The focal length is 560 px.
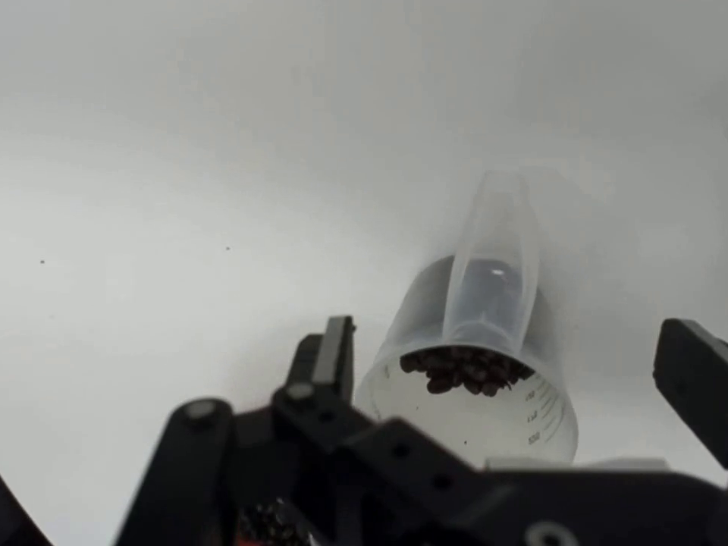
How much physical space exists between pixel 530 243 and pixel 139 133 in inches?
7.67

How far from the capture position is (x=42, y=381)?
394 mm

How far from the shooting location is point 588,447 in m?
0.316

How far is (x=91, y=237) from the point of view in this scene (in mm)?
317

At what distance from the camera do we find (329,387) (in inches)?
4.69

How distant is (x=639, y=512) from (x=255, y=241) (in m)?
0.236

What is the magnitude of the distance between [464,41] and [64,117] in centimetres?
19.6

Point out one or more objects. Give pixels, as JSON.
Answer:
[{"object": "jug", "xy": [412, 311]}]

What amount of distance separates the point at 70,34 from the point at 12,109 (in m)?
0.056

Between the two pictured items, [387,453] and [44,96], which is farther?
[44,96]

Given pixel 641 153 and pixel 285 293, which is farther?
pixel 285 293

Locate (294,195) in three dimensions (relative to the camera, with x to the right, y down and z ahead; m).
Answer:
(-0.033, -0.038, 0.274)

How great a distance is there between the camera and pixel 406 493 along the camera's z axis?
84 millimetres

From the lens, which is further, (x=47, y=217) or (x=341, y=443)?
(x=47, y=217)

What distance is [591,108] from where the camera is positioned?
222mm

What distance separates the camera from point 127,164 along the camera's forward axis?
28.7 centimetres

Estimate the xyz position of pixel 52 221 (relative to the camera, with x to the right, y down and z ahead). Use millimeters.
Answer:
(-170, -29, 317)

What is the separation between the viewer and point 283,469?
0.116m
